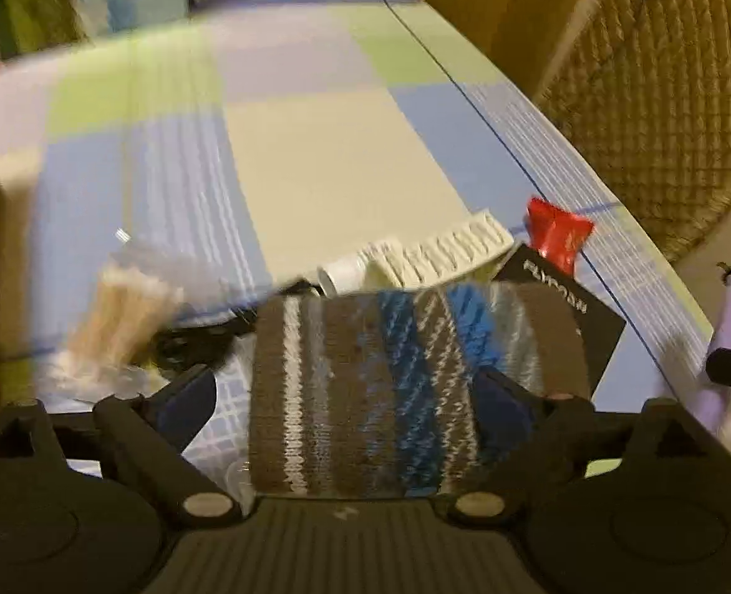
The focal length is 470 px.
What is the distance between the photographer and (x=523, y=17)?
2.422 feet

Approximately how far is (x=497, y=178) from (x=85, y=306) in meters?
0.303

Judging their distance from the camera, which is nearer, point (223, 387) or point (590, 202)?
point (223, 387)

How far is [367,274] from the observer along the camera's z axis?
24.8cm

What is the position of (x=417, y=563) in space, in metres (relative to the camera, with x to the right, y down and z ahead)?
(0.007, 0.034, 0.052)

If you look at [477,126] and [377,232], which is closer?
[377,232]

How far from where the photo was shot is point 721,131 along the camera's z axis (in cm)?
54.2

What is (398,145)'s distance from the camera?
0.344 meters

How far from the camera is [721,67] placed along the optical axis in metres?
0.504

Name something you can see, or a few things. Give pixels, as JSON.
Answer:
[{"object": "knit sock", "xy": [407, 380]}]

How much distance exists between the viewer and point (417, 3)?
0.507 metres

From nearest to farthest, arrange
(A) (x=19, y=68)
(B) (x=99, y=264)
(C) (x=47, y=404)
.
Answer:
1. (C) (x=47, y=404)
2. (B) (x=99, y=264)
3. (A) (x=19, y=68)

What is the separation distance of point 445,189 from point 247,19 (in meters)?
0.290

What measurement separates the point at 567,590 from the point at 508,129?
1.322 ft

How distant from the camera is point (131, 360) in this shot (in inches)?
8.04

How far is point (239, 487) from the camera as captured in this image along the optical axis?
0.197m

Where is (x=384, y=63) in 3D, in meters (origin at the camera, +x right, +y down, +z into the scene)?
(0.020, -0.222, 0.405)

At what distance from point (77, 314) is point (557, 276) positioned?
268mm
